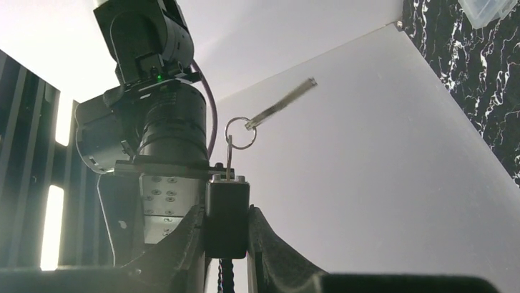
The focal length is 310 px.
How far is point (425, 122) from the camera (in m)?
0.78
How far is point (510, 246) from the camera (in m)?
0.62
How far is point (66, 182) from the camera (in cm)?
245.0
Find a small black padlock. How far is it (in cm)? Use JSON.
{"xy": [227, 195], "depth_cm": 12.9}
